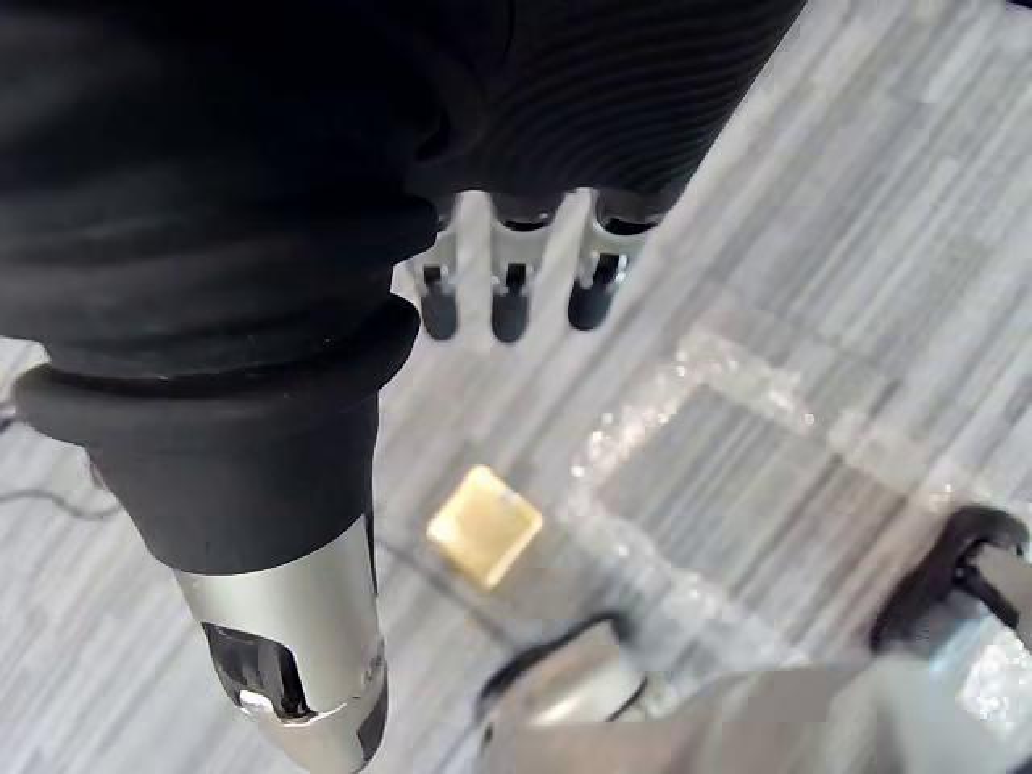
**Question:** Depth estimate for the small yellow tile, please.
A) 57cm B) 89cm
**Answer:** A

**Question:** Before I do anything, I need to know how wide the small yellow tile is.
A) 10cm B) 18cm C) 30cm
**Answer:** A

